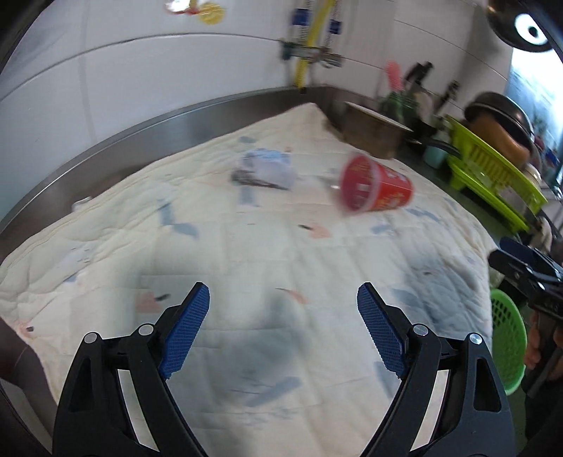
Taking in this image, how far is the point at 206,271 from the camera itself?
0.672ft

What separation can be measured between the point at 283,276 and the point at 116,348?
0.565ft

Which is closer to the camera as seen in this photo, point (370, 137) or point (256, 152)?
point (256, 152)

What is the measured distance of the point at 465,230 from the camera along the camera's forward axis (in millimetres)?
318

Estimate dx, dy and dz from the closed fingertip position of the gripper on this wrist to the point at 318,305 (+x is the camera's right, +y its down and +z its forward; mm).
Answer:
(34, 41, 67)

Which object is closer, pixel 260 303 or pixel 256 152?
pixel 260 303

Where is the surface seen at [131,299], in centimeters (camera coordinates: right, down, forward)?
(-14.7, 7.0, 16.3)

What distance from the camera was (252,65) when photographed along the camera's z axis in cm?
29.7

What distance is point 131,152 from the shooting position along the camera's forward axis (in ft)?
0.598

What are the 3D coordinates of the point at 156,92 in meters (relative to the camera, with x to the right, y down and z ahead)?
(-0.151, -0.161, 0.188)

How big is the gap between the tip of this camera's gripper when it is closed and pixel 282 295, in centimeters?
7.6

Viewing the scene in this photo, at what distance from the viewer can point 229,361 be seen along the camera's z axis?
0.148 meters

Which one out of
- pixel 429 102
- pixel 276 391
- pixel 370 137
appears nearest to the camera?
pixel 276 391

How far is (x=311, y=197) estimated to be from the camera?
1.030ft

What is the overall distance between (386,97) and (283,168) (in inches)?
20.10

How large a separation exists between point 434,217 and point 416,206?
0.141ft

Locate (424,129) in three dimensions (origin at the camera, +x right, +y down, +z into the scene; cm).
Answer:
(47.2, -32.6, 56.0)

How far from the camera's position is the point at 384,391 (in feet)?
0.451

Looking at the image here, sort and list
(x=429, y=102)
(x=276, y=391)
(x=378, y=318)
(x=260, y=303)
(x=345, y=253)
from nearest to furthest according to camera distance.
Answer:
(x=378, y=318)
(x=276, y=391)
(x=260, y=303)
(x=345, y=253)
(x=429, y=102)

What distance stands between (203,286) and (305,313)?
0.381 ft

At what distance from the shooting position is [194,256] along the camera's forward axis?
0.214 meters

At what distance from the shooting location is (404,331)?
6.8 cm

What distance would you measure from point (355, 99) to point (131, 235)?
0.660m

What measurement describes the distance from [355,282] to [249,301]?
0.113 m

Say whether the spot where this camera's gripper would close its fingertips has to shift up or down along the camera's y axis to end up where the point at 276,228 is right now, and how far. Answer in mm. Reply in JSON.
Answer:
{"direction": "up", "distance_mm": 33}

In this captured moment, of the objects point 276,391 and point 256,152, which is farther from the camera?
point 256,152

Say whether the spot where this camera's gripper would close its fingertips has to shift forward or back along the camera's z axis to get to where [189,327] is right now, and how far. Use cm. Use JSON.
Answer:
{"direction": "back", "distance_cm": 4.9}
